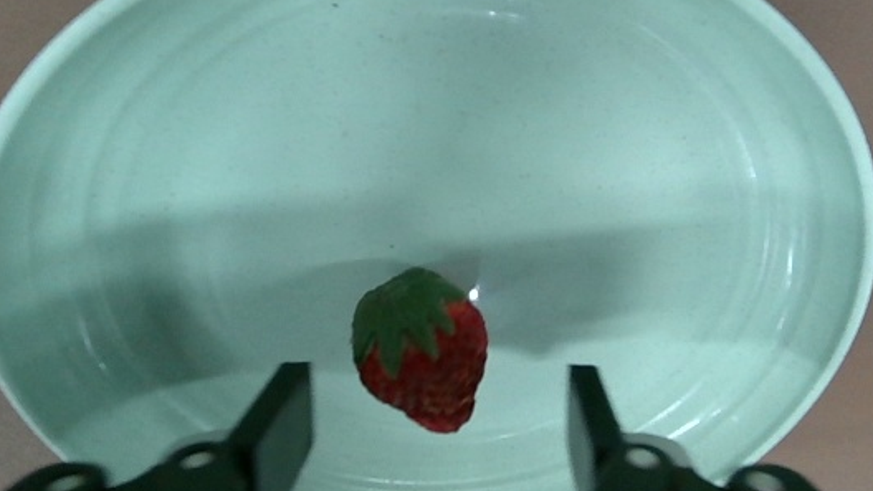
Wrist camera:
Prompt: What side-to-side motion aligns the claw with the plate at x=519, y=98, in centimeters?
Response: right 2cm

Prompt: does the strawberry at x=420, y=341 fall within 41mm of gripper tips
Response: yes

